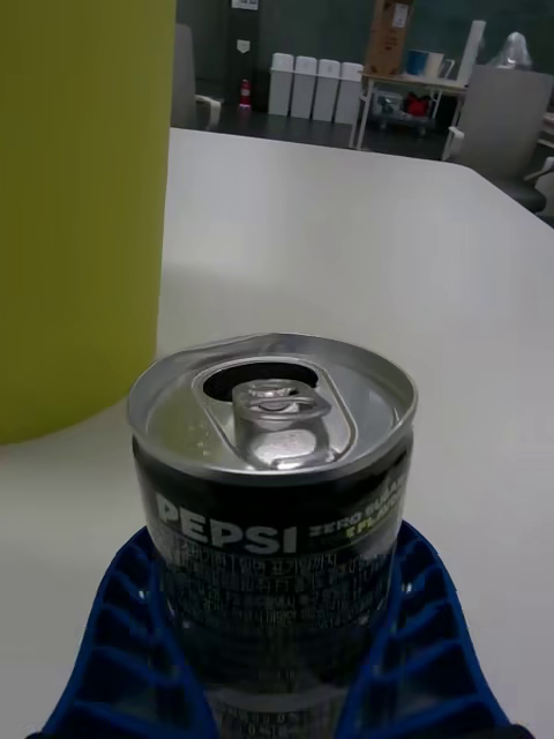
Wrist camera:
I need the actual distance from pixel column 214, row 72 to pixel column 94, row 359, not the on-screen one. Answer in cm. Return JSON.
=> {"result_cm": 436.8}
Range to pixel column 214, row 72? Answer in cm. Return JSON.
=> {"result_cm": 375.7}
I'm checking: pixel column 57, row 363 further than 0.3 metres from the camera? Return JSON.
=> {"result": false}
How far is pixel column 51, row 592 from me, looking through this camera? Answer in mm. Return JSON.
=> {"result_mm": 151}
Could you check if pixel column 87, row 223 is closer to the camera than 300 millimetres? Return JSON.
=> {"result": true}
